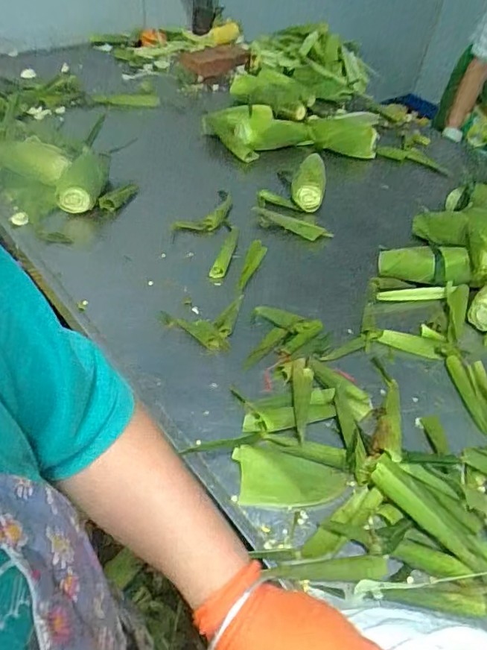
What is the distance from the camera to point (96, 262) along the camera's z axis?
0.97m

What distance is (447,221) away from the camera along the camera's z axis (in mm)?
985

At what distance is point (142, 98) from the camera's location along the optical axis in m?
1.53

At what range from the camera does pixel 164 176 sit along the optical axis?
54.40 inches

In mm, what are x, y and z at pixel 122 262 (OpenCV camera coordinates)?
(-232, -121, 944)

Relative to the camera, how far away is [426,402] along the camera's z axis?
81.1 centimetres

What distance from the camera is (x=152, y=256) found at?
3.044 feet

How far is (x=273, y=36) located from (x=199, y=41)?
0.34 m

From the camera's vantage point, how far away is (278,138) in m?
1.27

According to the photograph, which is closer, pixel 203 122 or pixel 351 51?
pixel 203 122

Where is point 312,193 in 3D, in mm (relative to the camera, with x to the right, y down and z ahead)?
(142, -270, 1014)

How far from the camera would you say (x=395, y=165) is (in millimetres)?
1272

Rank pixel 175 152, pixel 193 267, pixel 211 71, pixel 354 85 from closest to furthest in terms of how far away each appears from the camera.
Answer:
1. pixel 193 267
2. pixel 175 152
3. pixel 354 85
4. pixel 211 71

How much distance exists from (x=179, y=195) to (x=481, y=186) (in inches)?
30.41

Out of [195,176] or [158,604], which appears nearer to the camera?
[158,604]

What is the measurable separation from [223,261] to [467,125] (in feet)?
3.75

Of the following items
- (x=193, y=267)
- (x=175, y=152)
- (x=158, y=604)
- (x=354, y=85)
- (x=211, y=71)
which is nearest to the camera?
(x=193, y=267)

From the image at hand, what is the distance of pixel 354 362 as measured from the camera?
79.9 centimetres

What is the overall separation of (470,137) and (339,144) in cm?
63.0

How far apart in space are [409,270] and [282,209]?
30.5 cm

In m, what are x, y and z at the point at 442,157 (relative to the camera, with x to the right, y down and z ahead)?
(0.523, -0.439, 1.293)

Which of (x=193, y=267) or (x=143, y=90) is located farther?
(x=143, y=90)

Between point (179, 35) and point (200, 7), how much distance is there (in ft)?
0.40
